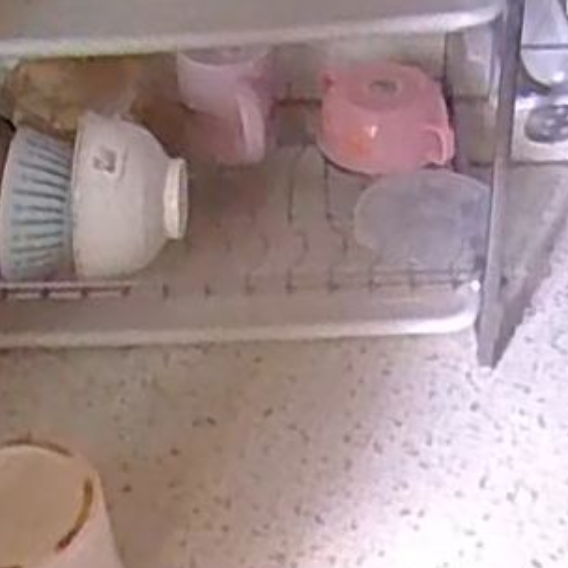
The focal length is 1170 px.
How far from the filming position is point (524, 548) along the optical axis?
736 mm

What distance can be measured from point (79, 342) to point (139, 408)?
0.068m

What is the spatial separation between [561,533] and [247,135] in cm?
36.8

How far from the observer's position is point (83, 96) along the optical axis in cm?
90.6

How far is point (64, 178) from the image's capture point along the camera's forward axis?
2.580 feet

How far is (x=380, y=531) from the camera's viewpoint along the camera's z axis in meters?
0.747

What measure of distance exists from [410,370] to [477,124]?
10.38 inches

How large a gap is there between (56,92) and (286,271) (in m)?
0.241

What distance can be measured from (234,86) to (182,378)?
0.737ft

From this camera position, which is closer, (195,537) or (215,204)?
(195,537)

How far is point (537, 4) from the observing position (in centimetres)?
88.3

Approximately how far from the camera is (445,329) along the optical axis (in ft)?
2.762

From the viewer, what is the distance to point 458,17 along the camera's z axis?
2.340 feet

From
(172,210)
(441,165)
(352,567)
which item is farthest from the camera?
(441,165)

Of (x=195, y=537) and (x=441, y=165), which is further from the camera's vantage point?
(x=441, y=165)

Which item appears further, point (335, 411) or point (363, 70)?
point (363, 70)

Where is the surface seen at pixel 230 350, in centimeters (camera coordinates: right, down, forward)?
(-3.9, 4.8, 85.6)

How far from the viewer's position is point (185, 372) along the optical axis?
85.7cm

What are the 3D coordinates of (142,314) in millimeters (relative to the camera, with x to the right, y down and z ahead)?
(-102, 22, 847)

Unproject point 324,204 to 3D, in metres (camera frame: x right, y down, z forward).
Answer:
(0.031, -0.062, 0.902)

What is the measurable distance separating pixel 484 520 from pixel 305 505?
11.4 cm

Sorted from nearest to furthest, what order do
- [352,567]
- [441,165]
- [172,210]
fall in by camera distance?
1. [352,567]
2. [172,210]
3. [441,165]

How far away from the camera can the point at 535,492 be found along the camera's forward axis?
2.504 ft
